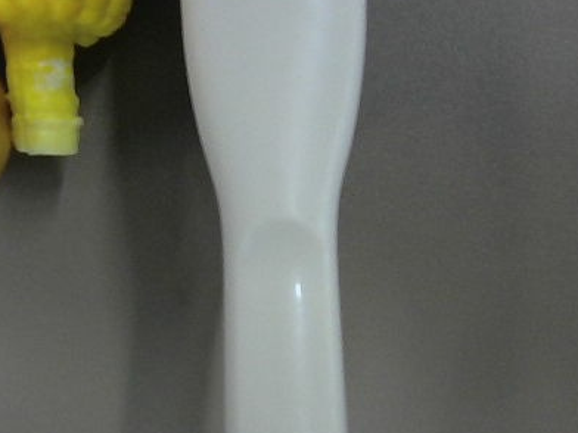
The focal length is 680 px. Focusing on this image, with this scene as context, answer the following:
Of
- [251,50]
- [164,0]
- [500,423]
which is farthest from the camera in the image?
[500,423]

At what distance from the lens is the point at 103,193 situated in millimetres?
197

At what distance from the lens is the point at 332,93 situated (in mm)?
133

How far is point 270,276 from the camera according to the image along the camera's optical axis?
13.0cm

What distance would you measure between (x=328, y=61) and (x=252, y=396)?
0.066m

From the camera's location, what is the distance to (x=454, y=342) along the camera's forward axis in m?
0.209

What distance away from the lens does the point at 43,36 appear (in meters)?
0.159

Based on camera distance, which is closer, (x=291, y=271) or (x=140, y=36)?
(x=291, y=271)

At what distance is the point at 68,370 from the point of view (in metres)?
0.202

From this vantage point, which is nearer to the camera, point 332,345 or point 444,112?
point 332,345

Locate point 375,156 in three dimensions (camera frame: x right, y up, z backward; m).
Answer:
(0.025, 0.017, -0.200)

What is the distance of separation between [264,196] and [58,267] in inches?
3.73

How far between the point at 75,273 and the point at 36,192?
2.7cm

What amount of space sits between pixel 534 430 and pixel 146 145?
0.143 meters

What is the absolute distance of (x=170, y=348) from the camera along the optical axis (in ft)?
0.665

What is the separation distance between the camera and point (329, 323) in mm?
133

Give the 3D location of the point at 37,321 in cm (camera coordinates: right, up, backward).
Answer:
(-7.5, -3.2, -19.9)

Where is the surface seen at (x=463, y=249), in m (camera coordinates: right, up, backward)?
(0.051, -0.010, -0.206)

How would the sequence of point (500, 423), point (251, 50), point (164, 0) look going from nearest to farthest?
point (251, 50), point (164, 0), point (500, 423)

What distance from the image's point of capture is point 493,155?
0.202 m

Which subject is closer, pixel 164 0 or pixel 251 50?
pixel 251 50

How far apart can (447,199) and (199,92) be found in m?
0.096
